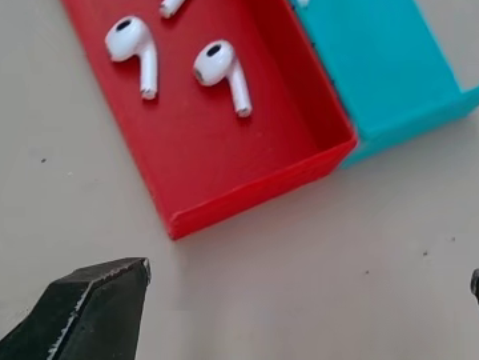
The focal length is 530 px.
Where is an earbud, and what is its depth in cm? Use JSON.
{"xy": [217, 63], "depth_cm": 20.4}
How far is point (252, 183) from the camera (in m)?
0.175
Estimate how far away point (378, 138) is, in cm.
19.7
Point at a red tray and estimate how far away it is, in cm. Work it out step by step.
Location: (208, 163)
Edge pixels: (101, 88), (288, 1)
Span in pixels = sqrt((288 - 101)**2 + (88 - 1)**2) = 206 px
Physical span ~ 7.9 cm
Distance = focal length * physical span / span in pixels = 530 * 7.9 / 206 = 20.3 cm
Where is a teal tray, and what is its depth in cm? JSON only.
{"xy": [385, 63], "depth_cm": 22.8}
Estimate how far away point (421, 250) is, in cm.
21.7
